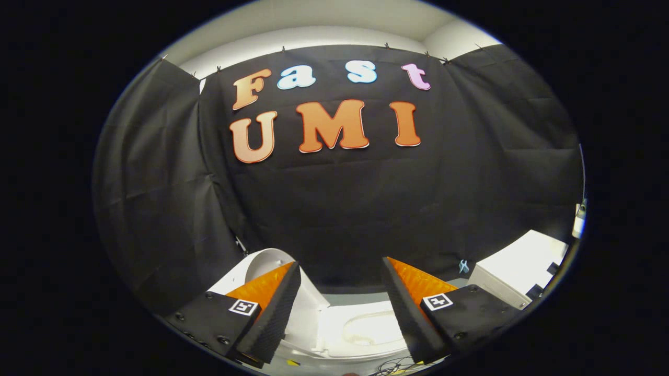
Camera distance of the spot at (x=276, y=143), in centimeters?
about 91 centimeters
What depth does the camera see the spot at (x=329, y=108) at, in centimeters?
about 90 centimeters
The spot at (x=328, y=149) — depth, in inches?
about 36 inches
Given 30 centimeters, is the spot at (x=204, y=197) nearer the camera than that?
nope
